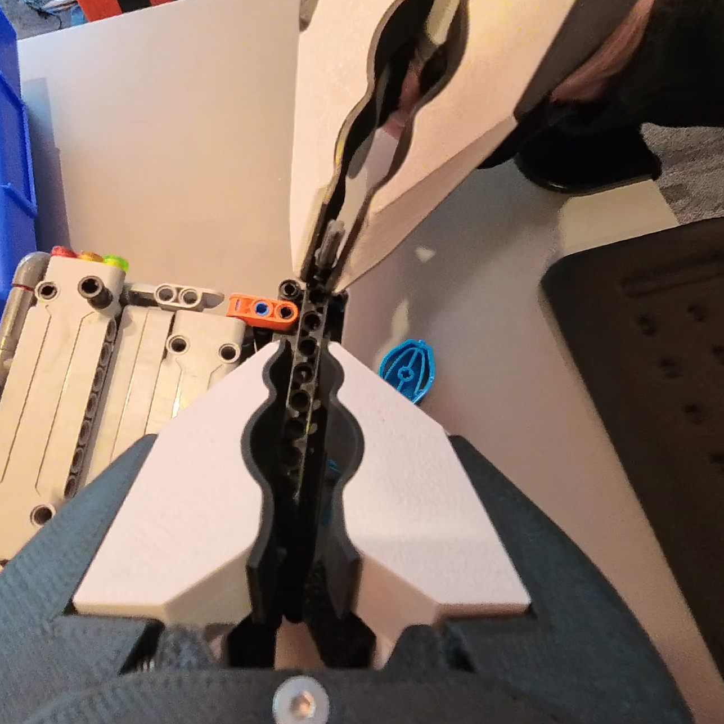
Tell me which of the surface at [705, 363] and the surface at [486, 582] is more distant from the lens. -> The surface at [705, 363].
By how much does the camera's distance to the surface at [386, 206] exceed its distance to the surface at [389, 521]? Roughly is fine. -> 5 cm.
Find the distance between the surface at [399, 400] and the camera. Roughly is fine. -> 11 cm.
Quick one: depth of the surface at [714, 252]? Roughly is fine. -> 24 cm.
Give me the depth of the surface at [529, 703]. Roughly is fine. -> 5 cm.
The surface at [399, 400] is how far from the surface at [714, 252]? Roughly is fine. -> 21 cm.
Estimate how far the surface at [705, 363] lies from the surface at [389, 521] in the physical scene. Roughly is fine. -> 20 cm.
